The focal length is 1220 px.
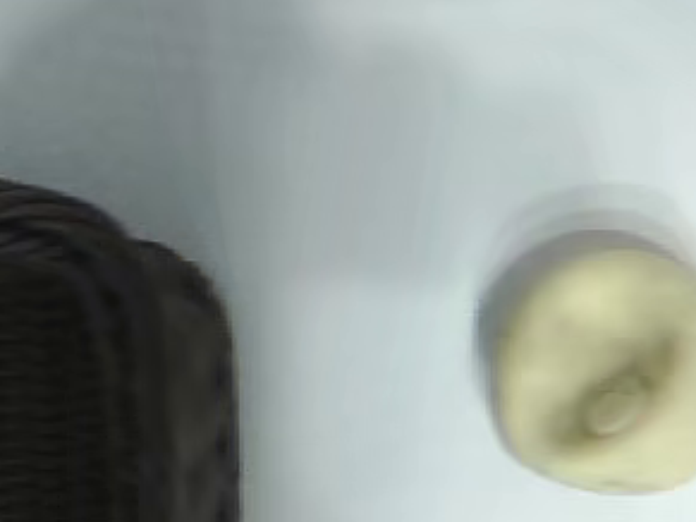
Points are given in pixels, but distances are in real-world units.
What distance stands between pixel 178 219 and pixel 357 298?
0.194 feet

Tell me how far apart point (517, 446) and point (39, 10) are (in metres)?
0.195

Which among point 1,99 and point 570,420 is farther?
point 1,99

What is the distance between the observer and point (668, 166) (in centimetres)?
31.9

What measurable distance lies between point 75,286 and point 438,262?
0.399 feet

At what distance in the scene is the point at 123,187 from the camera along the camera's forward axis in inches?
14.35

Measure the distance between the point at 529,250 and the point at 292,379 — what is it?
0.076 m

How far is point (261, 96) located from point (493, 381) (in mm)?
108

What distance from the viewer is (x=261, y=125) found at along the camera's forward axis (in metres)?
0.351

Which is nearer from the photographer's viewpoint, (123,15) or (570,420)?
(570,420)

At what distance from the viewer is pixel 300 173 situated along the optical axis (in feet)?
1.142

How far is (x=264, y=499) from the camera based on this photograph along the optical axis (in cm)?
35.3

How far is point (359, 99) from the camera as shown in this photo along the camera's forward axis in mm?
343

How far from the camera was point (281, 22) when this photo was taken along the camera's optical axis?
1.147 ft

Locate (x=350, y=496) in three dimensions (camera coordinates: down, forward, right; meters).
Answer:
(0.067, 0.345, 0.001)

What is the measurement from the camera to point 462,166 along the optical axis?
335 millimetres

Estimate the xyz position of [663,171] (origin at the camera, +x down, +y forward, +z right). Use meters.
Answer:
(-0.023, 0.320, 0.080)

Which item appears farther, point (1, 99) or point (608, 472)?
point (1, 99)

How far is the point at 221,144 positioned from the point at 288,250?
36 mm

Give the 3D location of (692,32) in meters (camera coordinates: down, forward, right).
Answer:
(-0.057, 0.318, 0.086)

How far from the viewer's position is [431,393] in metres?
0.338
